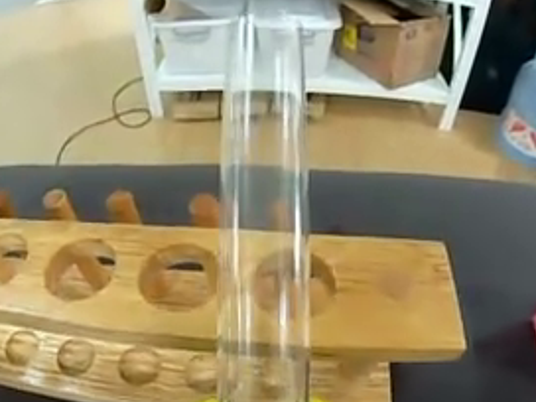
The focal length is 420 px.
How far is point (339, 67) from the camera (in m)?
1.43
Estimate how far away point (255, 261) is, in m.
0.10
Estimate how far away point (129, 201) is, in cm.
13.9
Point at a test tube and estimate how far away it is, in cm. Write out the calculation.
Pixel: (265, 227)
Endpoints: (219, 364), (308, 364)
Span in pixels = 308 - 219 = 89 px
True span ~ 2.0 cm
Distance from the camera = focal length * true span / span in pixels = 420 * 2.0 / 89 = 9.4 cm
